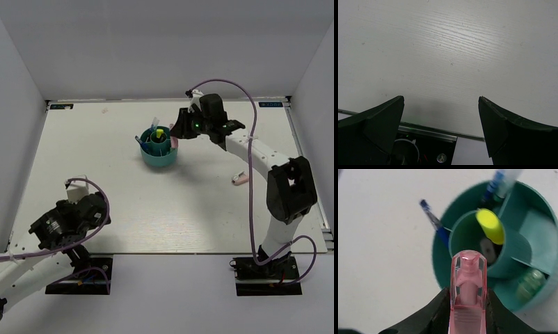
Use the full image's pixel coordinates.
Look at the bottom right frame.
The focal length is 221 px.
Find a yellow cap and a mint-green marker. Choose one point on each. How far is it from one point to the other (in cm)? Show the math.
Yellow cap: at (490, 226), depth ≈ 19.4 cm
Mint-green marker: at (529, 285), depth ≈ 21.3 cm
Difference across the image ≈ 6.6 cm
Depth difference = 21.3 - 19.4 = 1.9 cm
Straight-line distance = √(difference across the image² + depth difference²) = √(6.6² + 1.9²) = 6.9 cm
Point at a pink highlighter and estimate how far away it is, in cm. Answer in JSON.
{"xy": [467, 323], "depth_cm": 15.2}
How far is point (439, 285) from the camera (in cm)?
25.9
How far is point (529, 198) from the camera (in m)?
0.249
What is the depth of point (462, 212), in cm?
27.3
